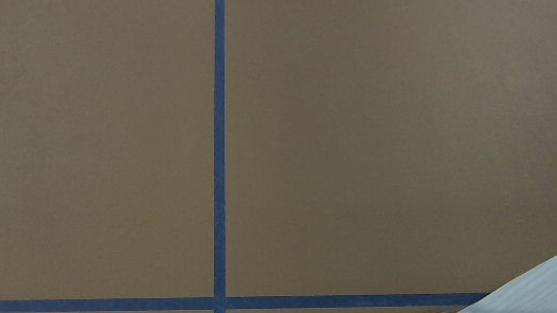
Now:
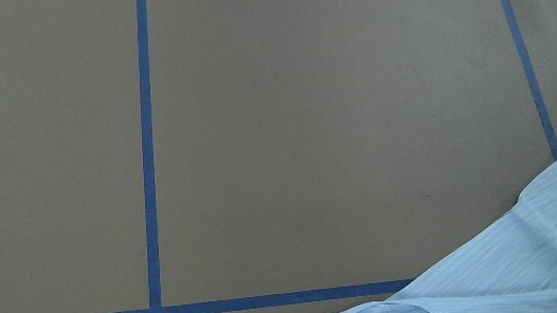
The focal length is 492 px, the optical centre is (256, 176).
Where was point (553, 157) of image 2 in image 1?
out of view
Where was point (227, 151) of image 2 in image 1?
[299, 146]
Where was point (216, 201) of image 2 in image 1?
[286, 195]
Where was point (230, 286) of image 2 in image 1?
[296, 282]
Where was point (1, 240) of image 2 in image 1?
[73, 217]
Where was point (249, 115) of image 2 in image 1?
[324, 111]
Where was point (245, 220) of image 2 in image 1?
[314, 217]
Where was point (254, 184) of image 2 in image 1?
[326, 181]
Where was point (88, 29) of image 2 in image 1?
[168, 16]
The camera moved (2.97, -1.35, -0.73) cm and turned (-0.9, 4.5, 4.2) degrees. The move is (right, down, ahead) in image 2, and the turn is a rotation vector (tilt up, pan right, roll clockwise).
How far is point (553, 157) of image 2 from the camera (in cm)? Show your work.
In image 1: out of view, so can't triangulate
Estimated depth: about 48.9 cm
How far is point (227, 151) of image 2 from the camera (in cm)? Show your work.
In image 1: (299, 146)
Lens distortion: small
Corrected for the turn = (299, 146) rotated by (0.9, -4.5, -4.2) degrees = (258, 137)
Disparity in x = 258 - 227 = 31 px
Pixels from centre = 258 - 256 = 2 px
Depth = (focal length * move right - pixels from centre * move ahead) / disparity = (492 * 2.97 - 2 * (-0.73)) / 31 = (1461.24 - (-1.46)) / 31 = 1462.7 / 31 = 47.2 cm
